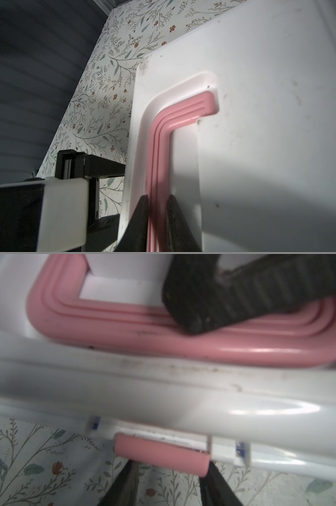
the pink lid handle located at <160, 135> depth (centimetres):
10.6
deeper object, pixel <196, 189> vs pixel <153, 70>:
pixel <153, 70>
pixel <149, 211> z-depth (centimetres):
8.9
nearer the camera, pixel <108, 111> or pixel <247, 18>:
pixel <247, 18>
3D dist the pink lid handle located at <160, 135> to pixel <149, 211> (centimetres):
4.7
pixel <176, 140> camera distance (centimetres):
10.3
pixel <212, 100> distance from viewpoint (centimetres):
9.1
